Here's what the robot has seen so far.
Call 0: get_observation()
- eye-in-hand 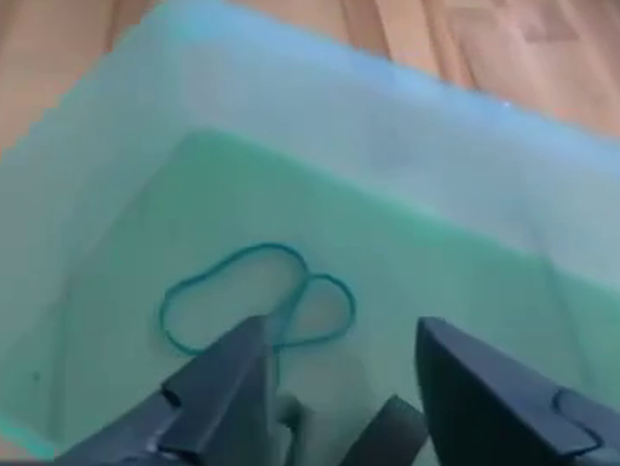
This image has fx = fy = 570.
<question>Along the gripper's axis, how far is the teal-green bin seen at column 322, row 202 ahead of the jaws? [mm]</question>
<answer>Around 166 mm</answer>
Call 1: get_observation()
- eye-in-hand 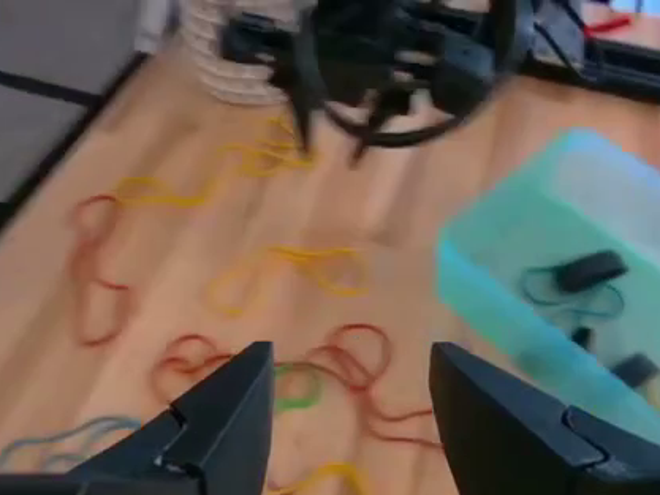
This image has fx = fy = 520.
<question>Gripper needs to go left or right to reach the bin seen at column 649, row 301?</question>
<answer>Right</answer>
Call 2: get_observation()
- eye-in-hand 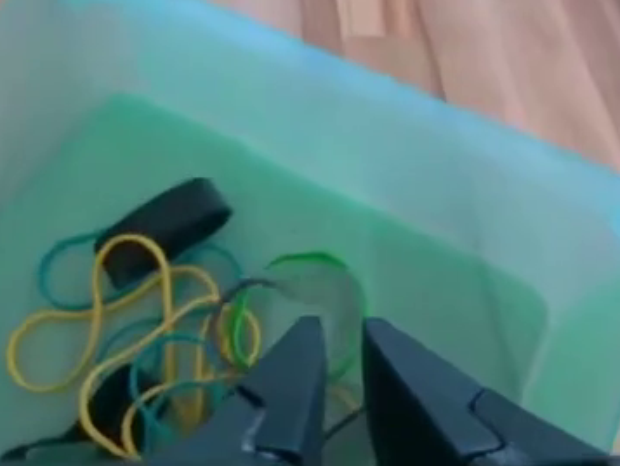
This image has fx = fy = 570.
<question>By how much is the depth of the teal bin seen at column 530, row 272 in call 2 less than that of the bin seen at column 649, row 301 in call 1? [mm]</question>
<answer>164 mm</answer>
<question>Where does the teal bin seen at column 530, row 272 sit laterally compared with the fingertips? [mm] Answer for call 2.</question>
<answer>Right 88 mm</answer>
